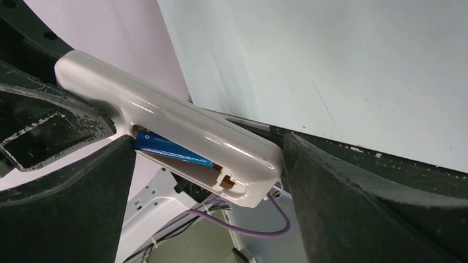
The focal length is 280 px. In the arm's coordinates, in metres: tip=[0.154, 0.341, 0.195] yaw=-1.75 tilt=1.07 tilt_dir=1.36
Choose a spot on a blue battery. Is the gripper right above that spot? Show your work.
Blue battery: at (150, 143)
Spot straight below the gripper: (418, 45)
Gap right in the picture ≈ -0.011 m
Gap up in the picture ≈ 0.003 m
Picture right, in the arm's axes = (cos(yaw), sin(yaw)) = (cos(-1.75), sin(-1.75)) = (-0.178, -0.984)
Picture up, in the arm's axes = (-sin(yaw), cos(yaw)) = (0.984, -0.178)
Move = gap right * picture right + gap up * picture up = -0.011 * (-0.178, -0.984) + 0.003 * (0.984, -0.178) = (0.005, 0.010) m
New position = tip + move = (0.154, 0.341) + (0.005, 0.010) = (0.159, 0.351) m
Distance to move = sqrt(0.005^2 + 0.010^2) = 0.011 m
Lined up (within 0.02 m)? 0.011 < 0.02, so yes
